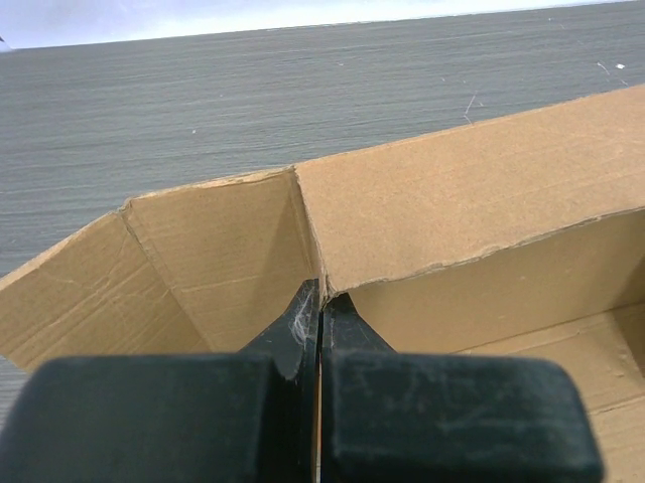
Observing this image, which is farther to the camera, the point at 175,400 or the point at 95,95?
the point at 95,95

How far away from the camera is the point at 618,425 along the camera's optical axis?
24.3 cm

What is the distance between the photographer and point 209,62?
440mm

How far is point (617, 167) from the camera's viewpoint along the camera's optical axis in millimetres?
138

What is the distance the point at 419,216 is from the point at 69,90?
467mm

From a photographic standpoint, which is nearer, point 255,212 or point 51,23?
point 255,212

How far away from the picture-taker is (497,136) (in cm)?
15.2

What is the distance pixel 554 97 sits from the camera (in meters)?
0.384

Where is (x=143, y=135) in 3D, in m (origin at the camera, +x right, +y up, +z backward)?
(-0.181, 0.109, -0.394)

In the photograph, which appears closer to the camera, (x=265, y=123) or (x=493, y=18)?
(x=265, y=123)

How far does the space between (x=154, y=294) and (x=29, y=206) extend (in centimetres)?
27.7

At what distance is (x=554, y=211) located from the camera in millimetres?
131

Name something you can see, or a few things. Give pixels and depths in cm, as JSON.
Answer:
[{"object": "box", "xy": [454, 190], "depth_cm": 13.9}]

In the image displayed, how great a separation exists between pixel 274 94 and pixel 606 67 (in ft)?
1.115

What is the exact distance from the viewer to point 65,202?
361mm

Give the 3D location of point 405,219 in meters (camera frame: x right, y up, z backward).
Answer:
(0.028, 0.008, -0.134)

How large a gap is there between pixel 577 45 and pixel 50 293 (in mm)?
514

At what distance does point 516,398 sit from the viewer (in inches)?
1.26
